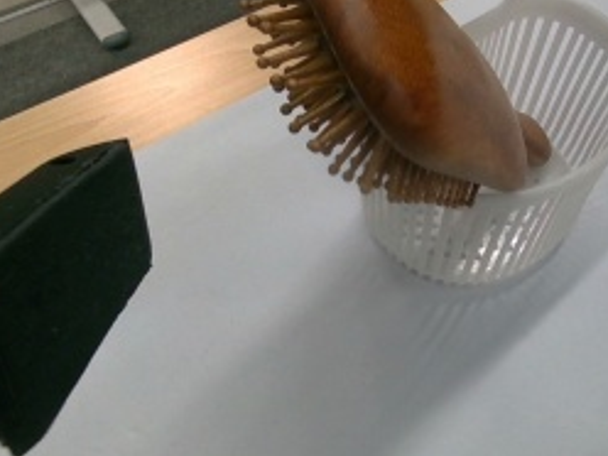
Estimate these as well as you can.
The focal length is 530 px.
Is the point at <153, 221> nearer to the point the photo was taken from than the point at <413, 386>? no
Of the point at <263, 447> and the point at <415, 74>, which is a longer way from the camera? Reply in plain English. The point at <263, 447>, I'd say.
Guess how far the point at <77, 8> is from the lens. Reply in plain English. 146.0 cm.
